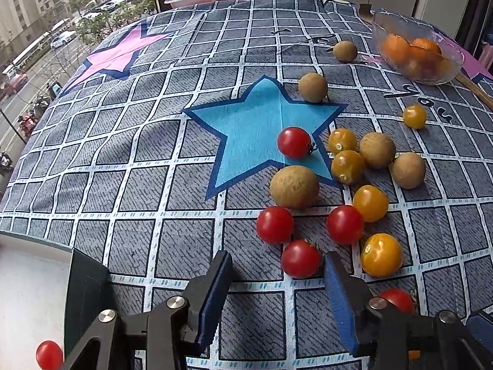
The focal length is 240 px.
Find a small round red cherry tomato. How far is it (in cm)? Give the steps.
Location: (300, 258)
Edge pixels: (281, 259), (322, 259)
Size in pixels = 322 - 281 = 41 px
Real size ≈ 2.0 cm
Distance = focal length · real size / size in pixels = 240 · 2.0 / 41 = 11.7 cm
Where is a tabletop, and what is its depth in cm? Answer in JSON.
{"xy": [119, 163], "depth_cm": 15.9}
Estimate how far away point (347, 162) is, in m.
0.139
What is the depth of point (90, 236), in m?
0.128
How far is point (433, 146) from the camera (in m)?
0.171
